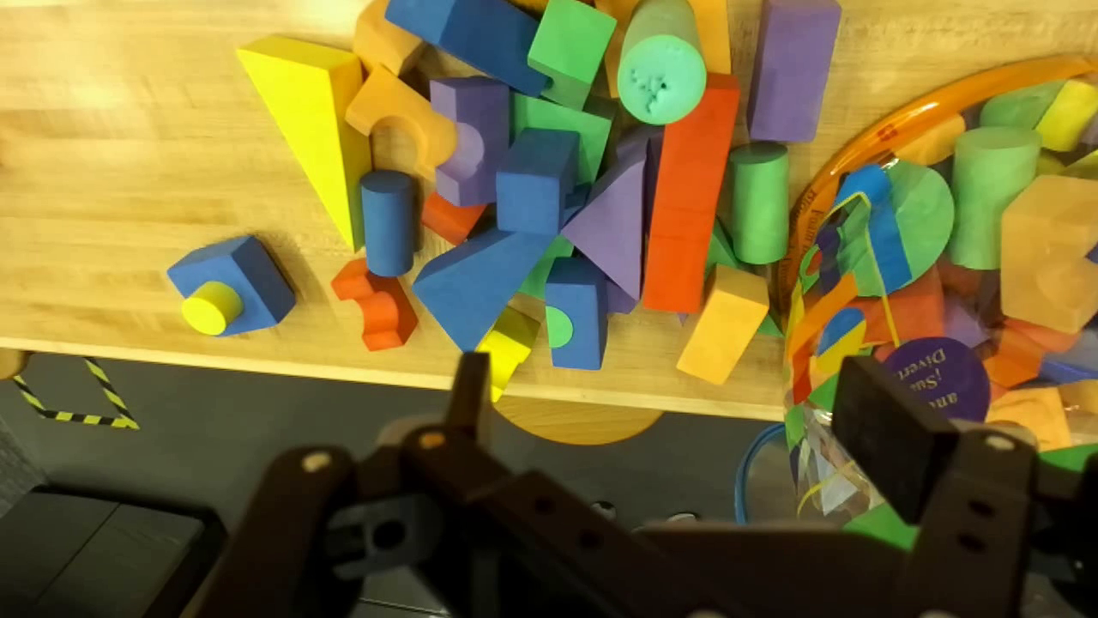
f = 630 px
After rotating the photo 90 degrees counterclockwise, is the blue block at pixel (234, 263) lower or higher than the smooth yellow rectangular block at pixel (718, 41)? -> lower
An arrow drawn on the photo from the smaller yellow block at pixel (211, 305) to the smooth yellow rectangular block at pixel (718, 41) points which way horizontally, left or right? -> right
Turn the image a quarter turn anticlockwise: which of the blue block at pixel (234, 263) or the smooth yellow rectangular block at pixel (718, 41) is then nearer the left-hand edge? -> the smooth yellow rectangular block
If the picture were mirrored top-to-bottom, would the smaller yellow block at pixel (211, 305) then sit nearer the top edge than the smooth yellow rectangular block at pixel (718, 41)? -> yes
